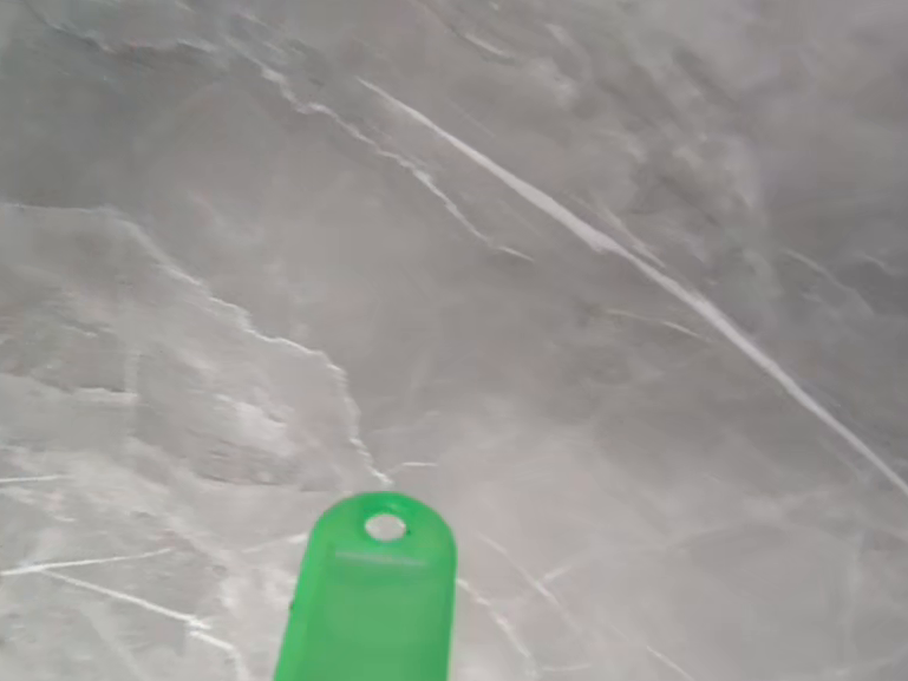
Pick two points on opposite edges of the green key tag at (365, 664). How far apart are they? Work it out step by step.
Physical span ≈ 2.1 cm
Edge pixels: (280, 654), (446, 674)
Span in pixels = √((446 - 280)² + (674 - 654)²) = 167 px
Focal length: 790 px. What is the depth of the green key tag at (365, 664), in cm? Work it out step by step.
Depth = focal length · physical span / span in pixels = 790 · 2.1 / 167 = 9.9 cm
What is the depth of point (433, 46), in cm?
30.7
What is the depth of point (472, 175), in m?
0.289
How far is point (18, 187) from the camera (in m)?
0.394
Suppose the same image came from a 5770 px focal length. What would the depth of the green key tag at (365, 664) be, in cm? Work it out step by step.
Depth = focal length · physical span / span in pixels = 5770 · 2.1 / 167 = 72.6 cm
